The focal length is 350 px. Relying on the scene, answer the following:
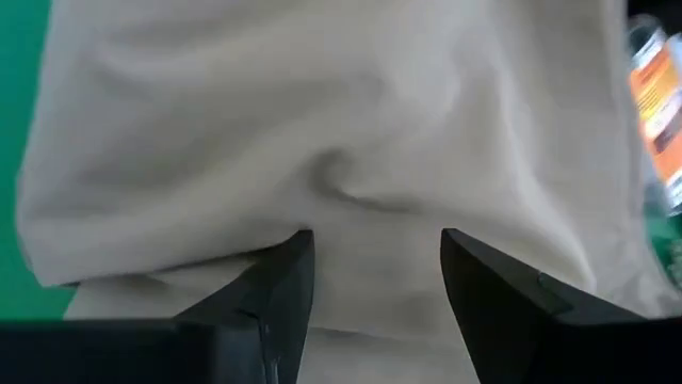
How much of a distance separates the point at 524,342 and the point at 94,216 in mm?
113

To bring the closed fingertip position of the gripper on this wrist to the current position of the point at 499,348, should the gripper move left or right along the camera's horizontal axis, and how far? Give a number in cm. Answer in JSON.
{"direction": "right", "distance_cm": 2.3}

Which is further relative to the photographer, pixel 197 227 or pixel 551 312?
pixel 197 227

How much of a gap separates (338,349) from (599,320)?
0.310 feet

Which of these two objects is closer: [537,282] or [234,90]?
[537,282]

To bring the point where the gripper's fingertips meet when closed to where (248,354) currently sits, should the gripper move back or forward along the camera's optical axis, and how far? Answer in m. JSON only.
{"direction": "back", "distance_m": 0.053}

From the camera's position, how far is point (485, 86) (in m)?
0.146

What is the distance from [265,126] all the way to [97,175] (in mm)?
50

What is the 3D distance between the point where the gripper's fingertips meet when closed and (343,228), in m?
0.017

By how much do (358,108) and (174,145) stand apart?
0.060 metres

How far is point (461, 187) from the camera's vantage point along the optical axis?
0.445 ft

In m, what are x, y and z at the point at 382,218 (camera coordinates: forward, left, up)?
(0.127, -0.015, -0.009)

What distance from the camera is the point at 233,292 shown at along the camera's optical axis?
0.066 m

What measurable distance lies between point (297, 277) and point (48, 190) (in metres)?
0.073

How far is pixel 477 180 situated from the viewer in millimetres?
140

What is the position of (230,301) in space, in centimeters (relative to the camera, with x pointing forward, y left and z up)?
(6.3, 2.0, -2.0)

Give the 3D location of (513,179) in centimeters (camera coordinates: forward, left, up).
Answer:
(14.7, -7.3, 0.6)

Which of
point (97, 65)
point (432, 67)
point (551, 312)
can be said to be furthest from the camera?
point (432, 67)

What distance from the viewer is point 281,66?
11.0cm

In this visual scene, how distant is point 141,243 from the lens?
0.098 meters

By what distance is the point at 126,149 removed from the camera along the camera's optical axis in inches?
3.86

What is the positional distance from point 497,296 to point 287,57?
0.092m

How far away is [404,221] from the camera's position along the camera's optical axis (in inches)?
5.09

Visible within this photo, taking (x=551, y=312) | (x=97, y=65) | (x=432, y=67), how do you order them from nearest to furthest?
(x=551, y=312), (x=97, y=65), (x=432, y=67)

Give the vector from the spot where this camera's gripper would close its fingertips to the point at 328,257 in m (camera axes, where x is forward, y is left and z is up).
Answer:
(0.011, 0.015, -0.004)

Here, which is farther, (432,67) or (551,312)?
(432,67)

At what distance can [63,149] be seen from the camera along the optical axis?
0.093 m
